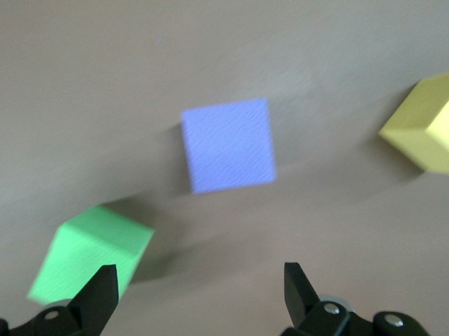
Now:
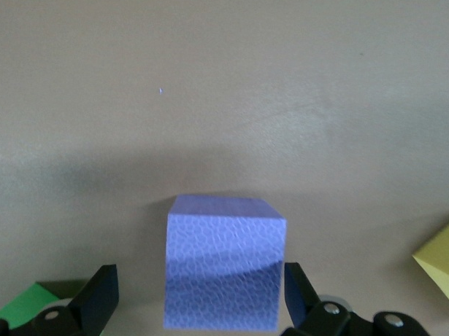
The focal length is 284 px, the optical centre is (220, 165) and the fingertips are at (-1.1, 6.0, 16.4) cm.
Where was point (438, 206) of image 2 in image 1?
[393, 87]
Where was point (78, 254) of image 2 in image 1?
[123, 179]
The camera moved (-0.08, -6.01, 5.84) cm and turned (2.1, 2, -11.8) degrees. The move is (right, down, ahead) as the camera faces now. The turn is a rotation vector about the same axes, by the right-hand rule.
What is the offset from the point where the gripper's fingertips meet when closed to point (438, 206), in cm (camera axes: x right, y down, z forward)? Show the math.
Same point in image 1: (393, 87)
Lens distortion: small
Without the rotation = (393, 87) rotated by (-2.1, -2, 11.8) degrees = (389, 134)
Parallax in y = 134 − 206 = -72 px
Pixels from centre = 134 − 165 = -31 px
Depth = (focal length × move down − pixels from centre × move ahead) ÷ parallax = (284 × (-6.01) − (-31) × 5.84) ÷ (-72) = (-1706.84 − (-181.04)) ÷ (-72) = -1525.8 ÷ (-72) = 21.2 cm
Right of the camera ≈ 16.6 cm
Down from the camera ≈ 3.1 cm
From the fingertips = (right, down, depth) − fingertips = (16.6, 3.1, 21.2) − (-1.1, 6.0, 16.4) = (17.7, -2.9, 4.8) cm
Would the fingertips close on that exact spot? no
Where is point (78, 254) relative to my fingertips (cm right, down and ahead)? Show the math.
Same point in image 1: (123, 179)
Lens distortion: small
Without the rotation = (123, 179) rotated by (-2.1, -2, 11.8) degrees = (110, 168)
Parallax in y = 168 − 254 = -86 px
Pixels from centre = 168 − 165 = 3 px
Depth = (focal length × move down − pixels from centre × move ahead) ÷ parallax = (284 × (-6.01) − 3 × 5.84) ÷ (-86) = (-1706.84 − 17.52) ÷ (-86) = -1724.36 ÷ (-86) = 20.1 cm
Right of the camera = (x − centre x) × depth ÷ focal length = (78 − 220) × 20.1 ÷ 284 = -10.1 cm
Down from the camera = (y − centre y) × depth ÷ focal length = (254 − 165) × 20.1 ÷ 284 = 6.3 cm
From the fingertips = (right, down, depth) − fingertips = (-10.1, 6.3, 20.1) − (-1.1, 6.0, 16.4) = (-9.0, 0.3, 3.7) cm
Would the fingertips close on that exact spot? no
